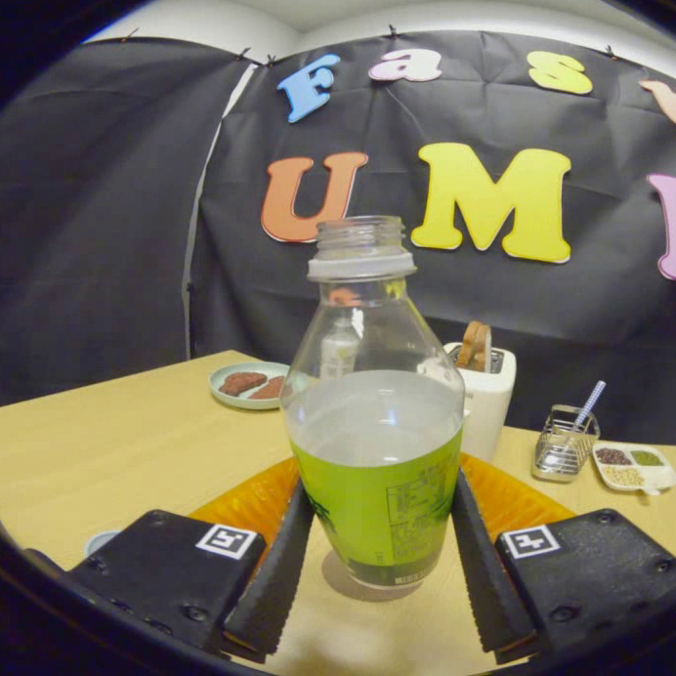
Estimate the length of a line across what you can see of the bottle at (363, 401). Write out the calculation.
Physical size ≈ 6.2 cm
Opposite edges: (280, 401), (463, 401)
Size in pixels = 463 - 280 = 183 px
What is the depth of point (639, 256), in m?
0.48
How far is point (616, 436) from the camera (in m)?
0.53
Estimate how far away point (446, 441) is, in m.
0.10
